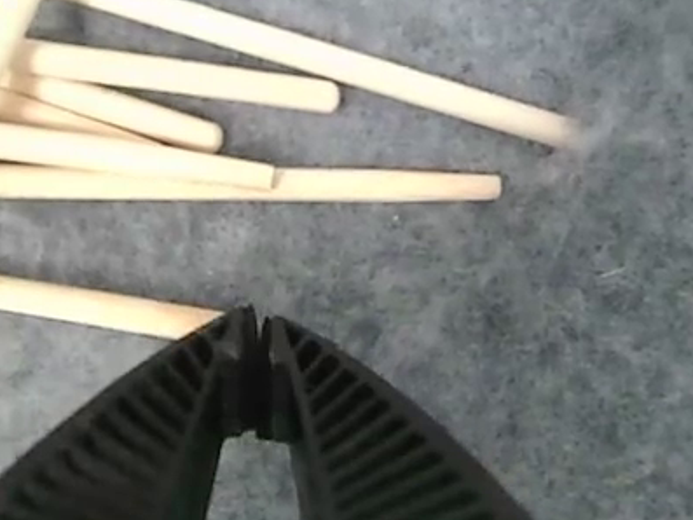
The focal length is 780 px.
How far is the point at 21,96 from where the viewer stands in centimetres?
12.9

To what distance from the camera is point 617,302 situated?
0.141 metres

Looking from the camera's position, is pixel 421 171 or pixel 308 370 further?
pixel 421 171

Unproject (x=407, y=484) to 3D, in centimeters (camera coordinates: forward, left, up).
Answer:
(9.4, -0.7, -2.6)

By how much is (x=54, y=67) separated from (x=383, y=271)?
6.5cm

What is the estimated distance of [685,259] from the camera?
0.468 feet

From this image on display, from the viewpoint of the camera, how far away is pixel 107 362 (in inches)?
5.22

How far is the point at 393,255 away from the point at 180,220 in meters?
0.037

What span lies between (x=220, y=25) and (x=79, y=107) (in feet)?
0.092

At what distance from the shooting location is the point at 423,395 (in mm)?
138

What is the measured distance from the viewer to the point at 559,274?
0.461ft

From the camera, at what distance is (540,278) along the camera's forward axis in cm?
14.0

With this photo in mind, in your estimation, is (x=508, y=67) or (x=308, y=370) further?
(x=508, y=67)

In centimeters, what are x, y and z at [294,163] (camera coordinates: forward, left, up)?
(13.7, 0.9, 1.7)

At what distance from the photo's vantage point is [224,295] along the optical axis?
13.5 cm

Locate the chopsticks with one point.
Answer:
(88, 119)

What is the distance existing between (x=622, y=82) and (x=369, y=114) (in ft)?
0.152
